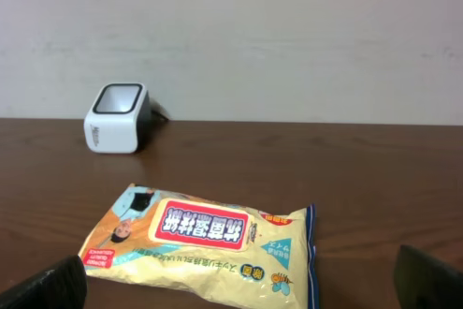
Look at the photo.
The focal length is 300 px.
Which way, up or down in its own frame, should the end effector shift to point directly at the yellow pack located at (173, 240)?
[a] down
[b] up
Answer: [a]
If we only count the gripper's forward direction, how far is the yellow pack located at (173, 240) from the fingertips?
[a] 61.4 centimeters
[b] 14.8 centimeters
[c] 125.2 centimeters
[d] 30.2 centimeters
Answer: [b]
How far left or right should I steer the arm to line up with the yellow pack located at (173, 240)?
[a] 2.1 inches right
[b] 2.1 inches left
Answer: [b]
